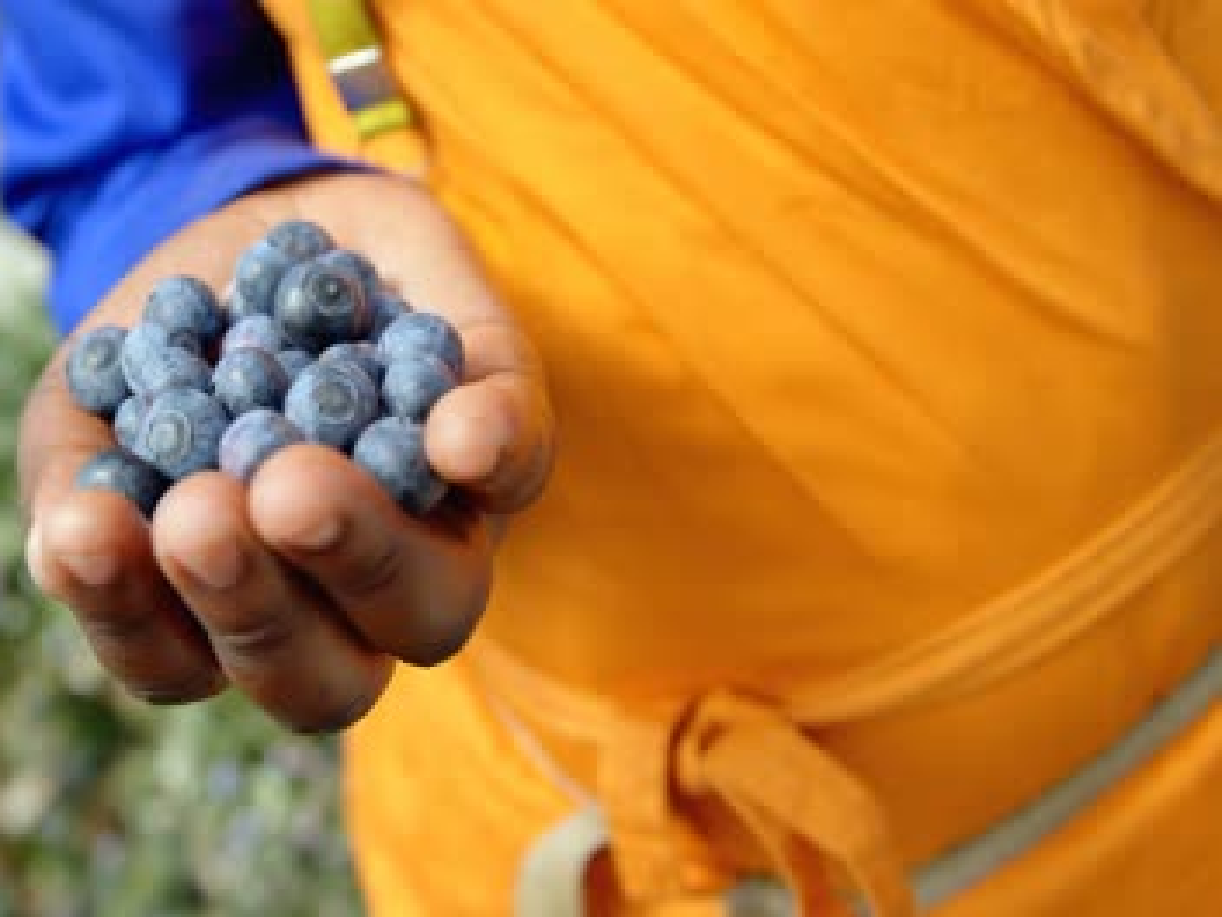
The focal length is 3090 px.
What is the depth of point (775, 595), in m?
0.537
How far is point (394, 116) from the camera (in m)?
0.549
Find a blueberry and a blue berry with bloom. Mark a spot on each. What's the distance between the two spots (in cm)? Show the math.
Blueberry: at (331, 404), depth ≈ 49.2 cm
Blue berry with bloom: at (321, 307), depth ≈ 50.7 cm
Difference across the image ≈ 1.6 cm
Depth difference = 50.7 - 49.2 = 1.5 cm
Distance = √(difference across the image² + depth difference²) = √(1.6² + 1.5²) = 2.2 cm
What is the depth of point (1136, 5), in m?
0.492
